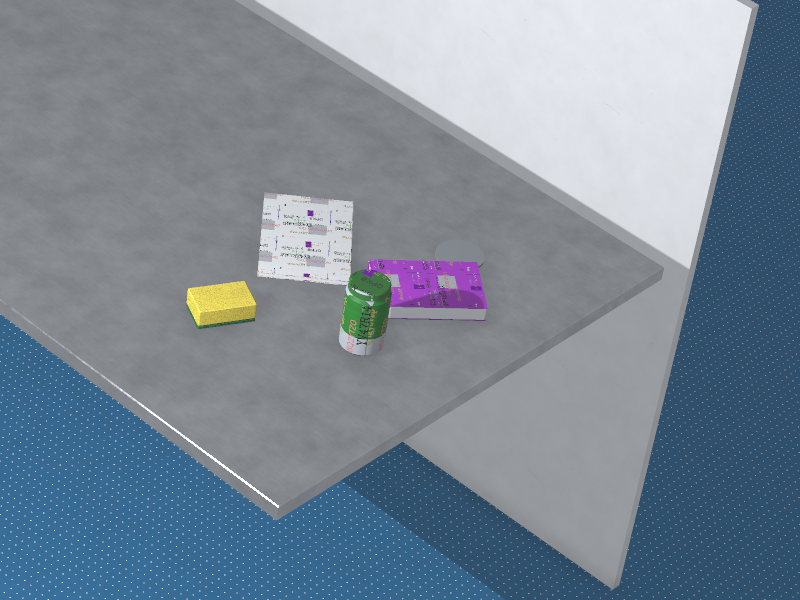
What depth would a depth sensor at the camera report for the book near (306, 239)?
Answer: 4.58 m
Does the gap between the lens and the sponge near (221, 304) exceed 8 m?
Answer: No
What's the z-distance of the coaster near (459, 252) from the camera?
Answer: 4.61 m
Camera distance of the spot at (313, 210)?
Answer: 4.65 m
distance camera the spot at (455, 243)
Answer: 4.63 m
